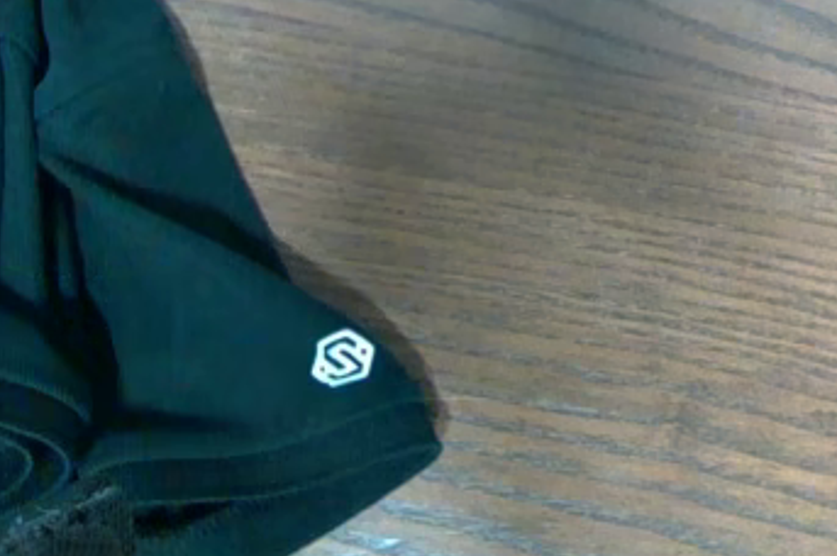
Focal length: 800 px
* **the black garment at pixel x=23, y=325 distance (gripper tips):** 18.4 centimetres
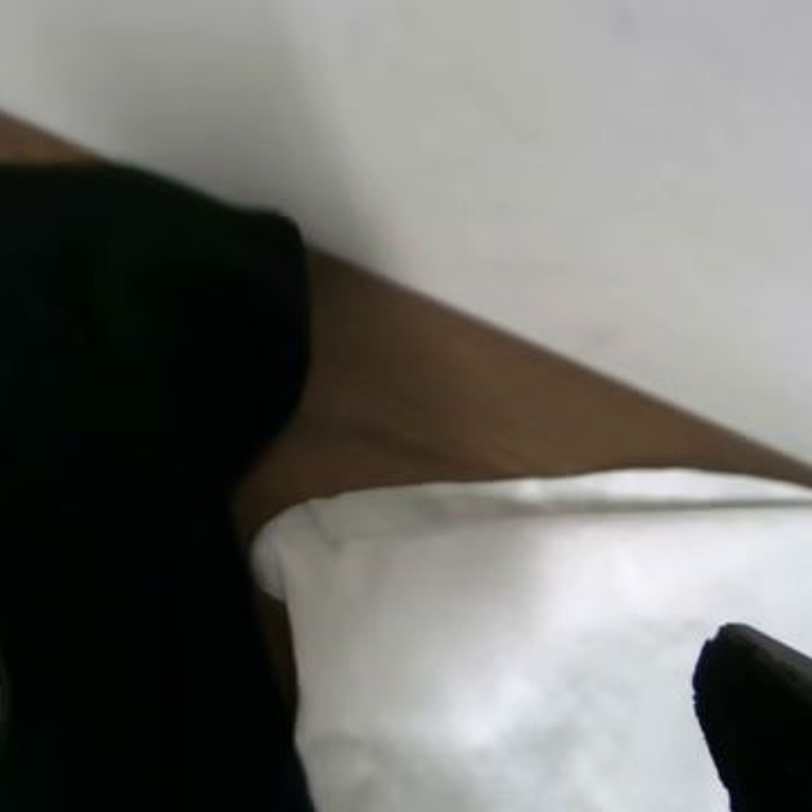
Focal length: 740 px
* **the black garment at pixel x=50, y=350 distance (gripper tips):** 17.0 centimetres
